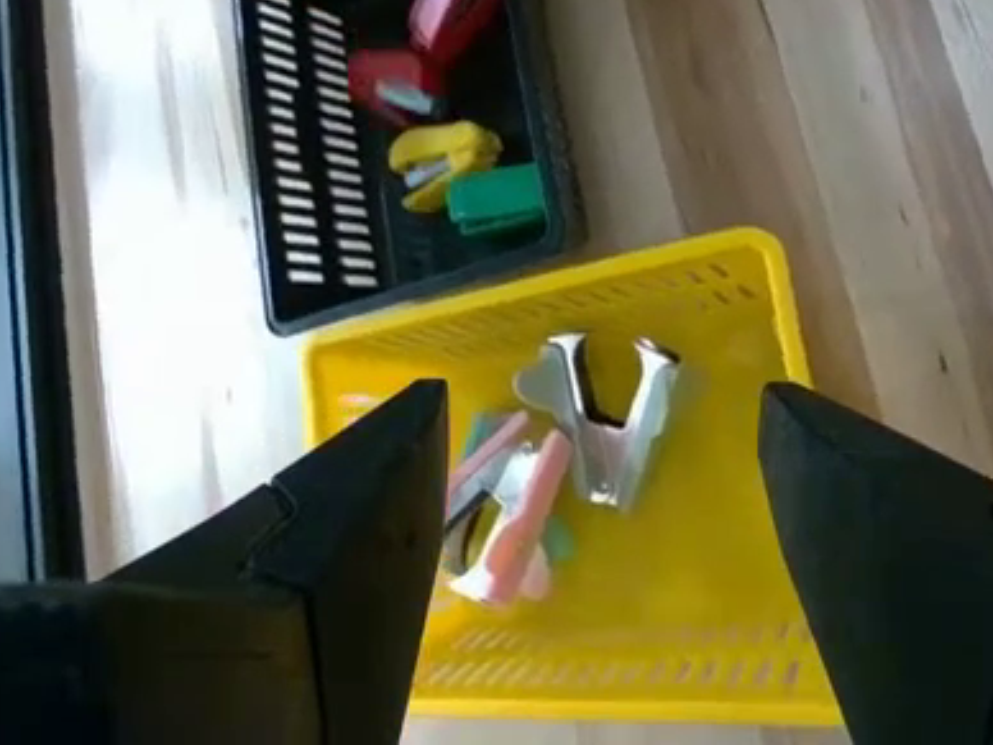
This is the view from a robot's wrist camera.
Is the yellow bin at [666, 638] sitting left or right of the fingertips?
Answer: right
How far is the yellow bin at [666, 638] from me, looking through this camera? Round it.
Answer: around 10 inches
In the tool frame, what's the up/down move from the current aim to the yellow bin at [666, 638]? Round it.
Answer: 5 inches down
